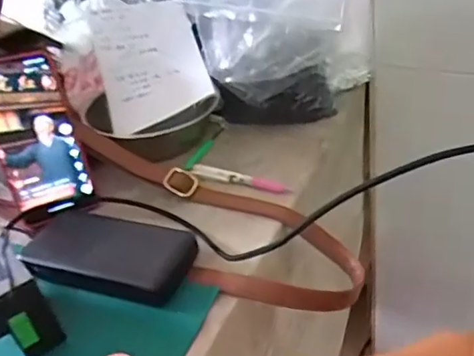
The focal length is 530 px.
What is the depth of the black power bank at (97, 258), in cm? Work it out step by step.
Endpoints: (28, 242), (186, 276)
Actual size: about 14.8 cm
Apparent size = sqrt((186 - 28)^2 + (276 - 242)^2) = 162 px
Distance from the camera = focal length * actual size / apparent size = 530 * 14.8 / 162 = 48.4 cm
